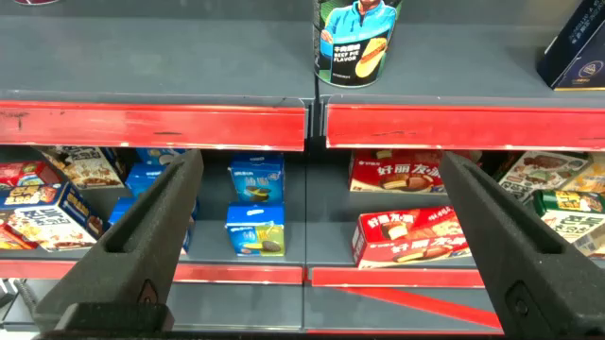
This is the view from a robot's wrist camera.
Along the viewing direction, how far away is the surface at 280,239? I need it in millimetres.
~530 millimetres

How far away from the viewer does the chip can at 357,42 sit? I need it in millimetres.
~272 millimetres

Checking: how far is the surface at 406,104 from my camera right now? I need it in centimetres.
~30.2 centimetres

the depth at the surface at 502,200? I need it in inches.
~3.7 inches

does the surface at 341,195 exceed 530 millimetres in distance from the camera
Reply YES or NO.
YES

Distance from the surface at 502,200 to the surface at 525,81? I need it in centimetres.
~28.9 centimetres

